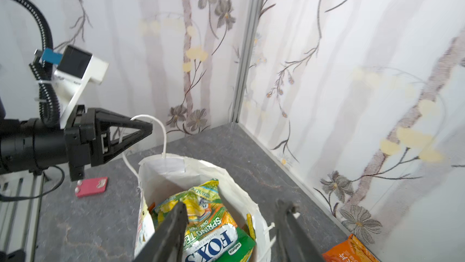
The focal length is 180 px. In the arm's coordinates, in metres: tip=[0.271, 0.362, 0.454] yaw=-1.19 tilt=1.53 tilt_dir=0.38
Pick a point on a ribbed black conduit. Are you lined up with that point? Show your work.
Ribbed black conduit: at (48, 105)
Going straight down, the gripper lands: below the picture
Error right in the picture ≈ -0.201 m
Error up in the picture ≈ 0.129 m
Picture right, in the arm's axes = (cos(yaw), sin(yaw)) = (cos(-1.19), sin(-1.19)) = (0.372, -0.928)
Picture up, in the arm's axes = (-sin(yaw), cos(yaw)) = (0.928, 0.372)
Move = error right × picture right + error up × picture up = -0.201 × (0.372, -0.928) + 0.129 × (0.928, 0.372) = (0.045, 0.235) m
New position = tip + move = (0.271, 0.362) + (0.045, 0.235) = (0.316, 0.597) m
Distance to move = √(0.045² + 0.235²) = 0.239 m
Lined up (within 0.02 m)? 0.239 ≥ 0.02, so no
